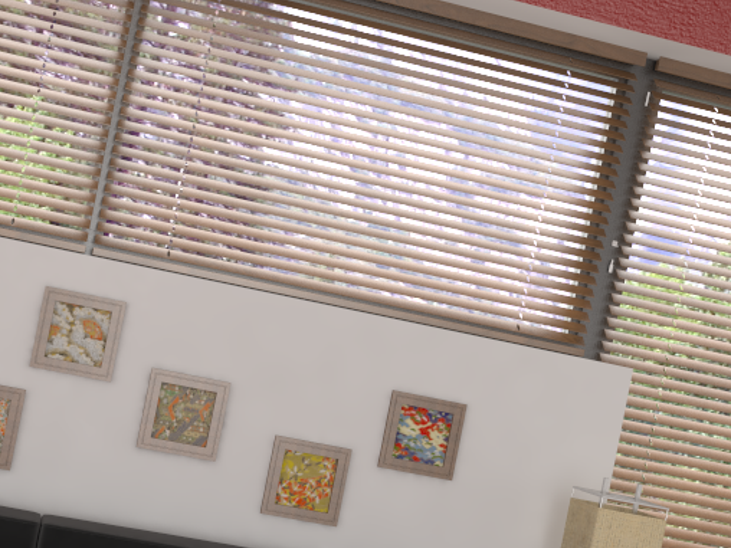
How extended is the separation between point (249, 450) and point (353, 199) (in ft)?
2.61

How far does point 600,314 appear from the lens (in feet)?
12.3

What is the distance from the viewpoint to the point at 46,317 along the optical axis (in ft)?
10.0

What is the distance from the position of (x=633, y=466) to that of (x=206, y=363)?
133 centimetres

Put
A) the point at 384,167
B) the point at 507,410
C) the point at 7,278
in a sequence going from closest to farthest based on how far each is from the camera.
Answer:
the point at 7,278 < the point at 507,410 < the point at 384,167

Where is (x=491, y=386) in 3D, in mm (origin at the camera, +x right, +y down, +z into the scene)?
(325, 292, 3332)

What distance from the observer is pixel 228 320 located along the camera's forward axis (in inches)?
125

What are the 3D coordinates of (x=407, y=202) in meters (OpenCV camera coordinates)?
(0.12, -0.20, 3.58)

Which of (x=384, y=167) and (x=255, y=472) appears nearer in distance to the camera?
(x=255, y=472)

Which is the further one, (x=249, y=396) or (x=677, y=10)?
(x=677, y=10)

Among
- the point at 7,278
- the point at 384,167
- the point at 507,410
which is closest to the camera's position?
the point at 7,278

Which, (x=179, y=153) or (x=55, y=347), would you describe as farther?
(x=179, y=153)

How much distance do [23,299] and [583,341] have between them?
159 cm

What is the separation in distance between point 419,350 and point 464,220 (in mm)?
544

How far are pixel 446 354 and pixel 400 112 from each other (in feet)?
2.34

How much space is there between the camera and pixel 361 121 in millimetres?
3620

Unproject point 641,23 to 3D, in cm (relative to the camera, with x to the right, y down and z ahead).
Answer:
(74, -67, 357)

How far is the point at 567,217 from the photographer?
3.76 meters

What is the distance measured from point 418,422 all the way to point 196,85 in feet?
3.55

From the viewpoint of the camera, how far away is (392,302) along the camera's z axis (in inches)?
140

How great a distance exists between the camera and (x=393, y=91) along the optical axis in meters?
3.60

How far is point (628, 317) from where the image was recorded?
3.71m

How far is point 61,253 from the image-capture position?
308 cm
